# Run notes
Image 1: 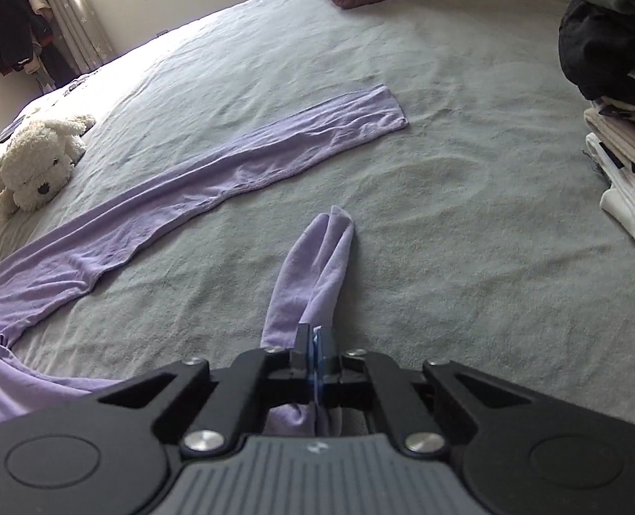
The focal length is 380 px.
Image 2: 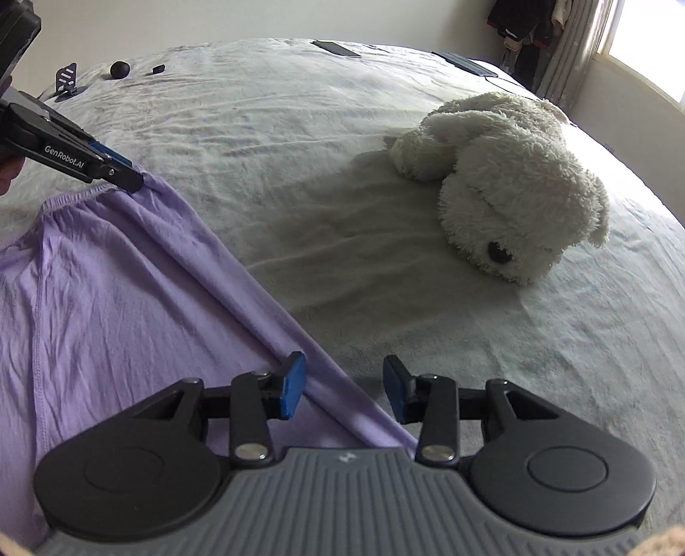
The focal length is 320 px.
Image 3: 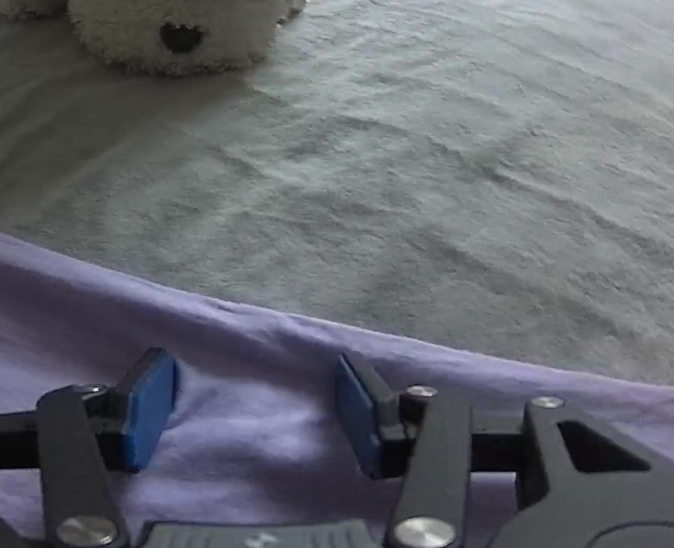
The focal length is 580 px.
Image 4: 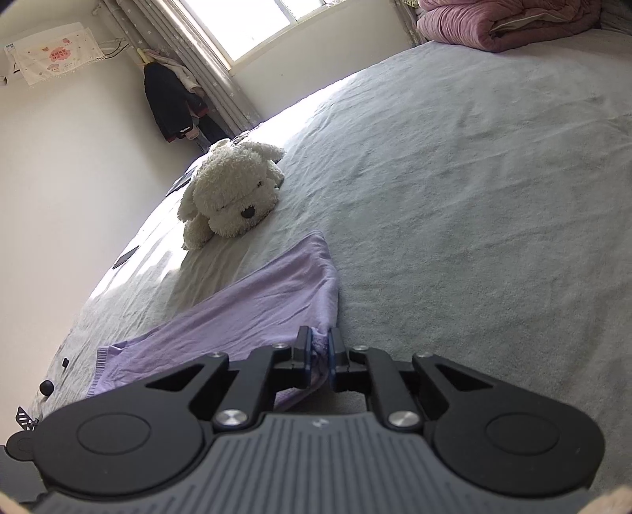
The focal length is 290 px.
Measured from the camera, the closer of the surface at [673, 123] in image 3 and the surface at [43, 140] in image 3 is the surface at [43, 140] in image 3.
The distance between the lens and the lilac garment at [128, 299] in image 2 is 16.2 cm.
